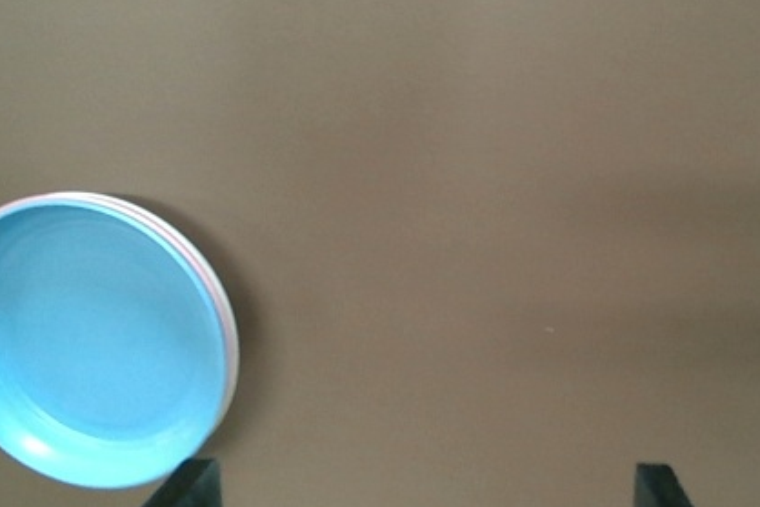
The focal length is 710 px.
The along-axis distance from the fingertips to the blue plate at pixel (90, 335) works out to 12.5 in.
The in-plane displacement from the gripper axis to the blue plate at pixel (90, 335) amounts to 10.1 in left and 2.1 in down.
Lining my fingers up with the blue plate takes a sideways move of 10.1 in left.
